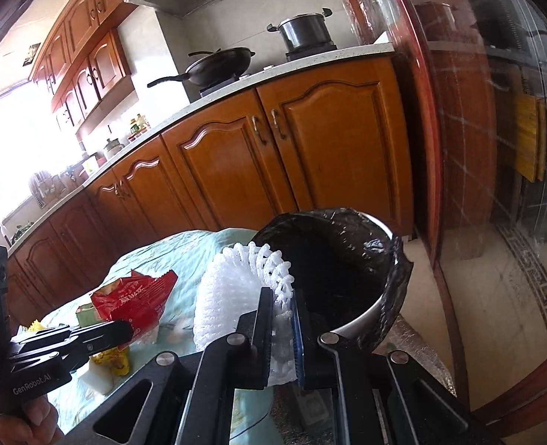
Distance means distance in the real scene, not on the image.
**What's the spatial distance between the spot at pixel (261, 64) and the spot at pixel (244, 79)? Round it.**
0.60 m.

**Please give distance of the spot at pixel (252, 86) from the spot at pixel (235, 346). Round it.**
0.77 m.

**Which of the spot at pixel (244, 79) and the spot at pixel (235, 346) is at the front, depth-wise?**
The spot at pixel (235, 346).

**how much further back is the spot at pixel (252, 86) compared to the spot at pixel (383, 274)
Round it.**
0.40 m.

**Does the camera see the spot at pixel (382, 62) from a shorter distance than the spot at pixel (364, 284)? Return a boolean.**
False

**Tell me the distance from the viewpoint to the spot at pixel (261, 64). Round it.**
1.06 m.

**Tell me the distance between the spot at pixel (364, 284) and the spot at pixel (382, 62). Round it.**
0.64 m.

